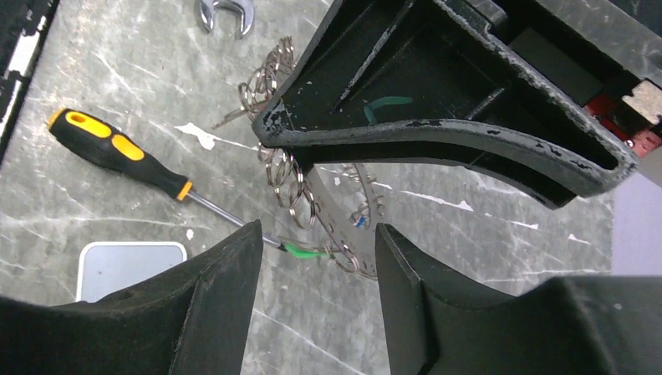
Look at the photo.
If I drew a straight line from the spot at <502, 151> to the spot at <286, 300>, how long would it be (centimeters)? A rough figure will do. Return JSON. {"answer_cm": 26}
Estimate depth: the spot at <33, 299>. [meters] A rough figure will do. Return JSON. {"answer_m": 0.25}
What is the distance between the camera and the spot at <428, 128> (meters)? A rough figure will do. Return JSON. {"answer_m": 0.11}
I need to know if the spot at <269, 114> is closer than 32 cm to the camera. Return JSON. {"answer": true}
